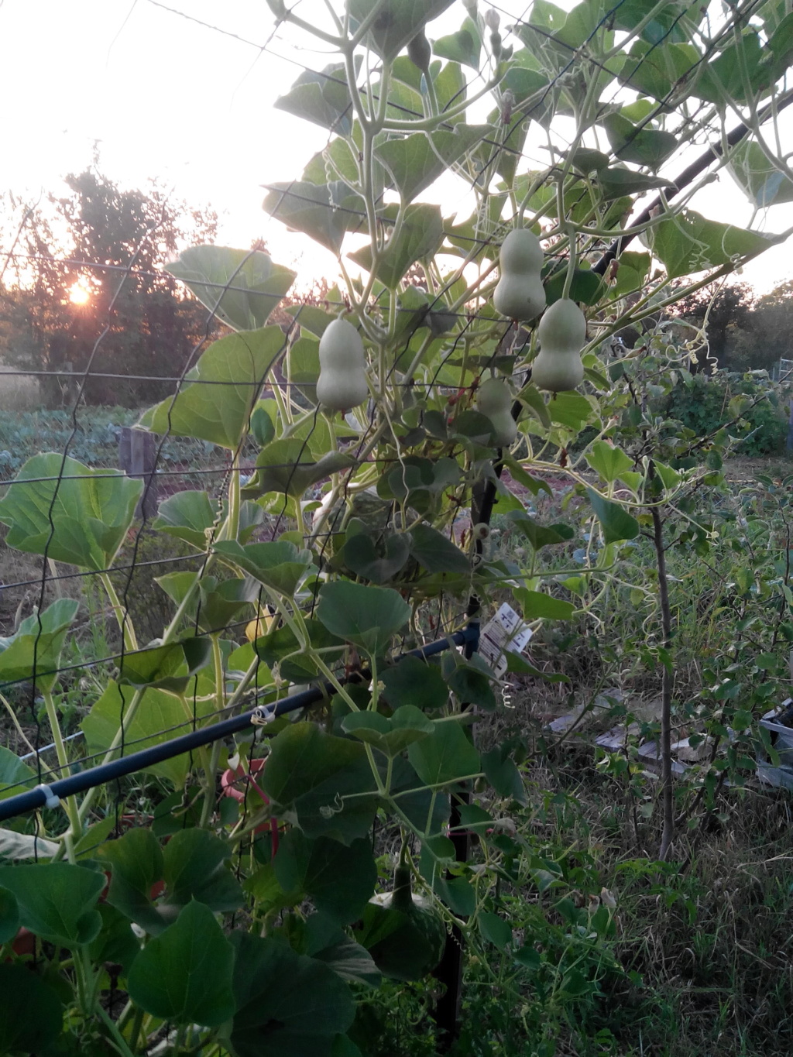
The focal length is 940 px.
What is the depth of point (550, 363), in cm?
151.3
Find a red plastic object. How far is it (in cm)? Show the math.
Location: (245, 785)
Edges: (235, 767), (277, 850)
Size in the image = √((277 − 235)² + (850 − 767)²) = 93 px
Real size ≈ 15.4 cm
Depth = focal length × real size / size in the image = 940 × 15.4 / 93 = 155.7 cm
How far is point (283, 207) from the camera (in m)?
1.430
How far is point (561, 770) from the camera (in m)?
3.254
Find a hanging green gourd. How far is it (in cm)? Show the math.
Location: (403, 931)
Edges: (396, 866), (413, 979)
Size in the image = √((413 − 396)² + (979 − 866)²) = 114 px
Real size ≈ 19.3 cm
Depth = focal length × real size / size in the image = 940 × 19.3 / 114 = 159.1 cm
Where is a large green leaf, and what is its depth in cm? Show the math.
Location: (220, 389)
Edges: (170, 434), (281, 330)
Size in the image = √((281 − 170)² + (434 − 330)²) = 152 px
Real size ≈ 23.4 cm
Depth = focal length × real size / size in the image = 940 × 23.4 / 152 = 144.7 cm
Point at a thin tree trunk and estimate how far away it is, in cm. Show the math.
Location: (666, 691)
Edges: (653, 506), (666, 855)
Size in the image = √((666 − 653)² + (855 − 506)²) = 349 px
Real size ≈ 103.4 cm
Depth = focal length × real size / size in the image = 940 × 103.4 / 349 = 278.5 cm
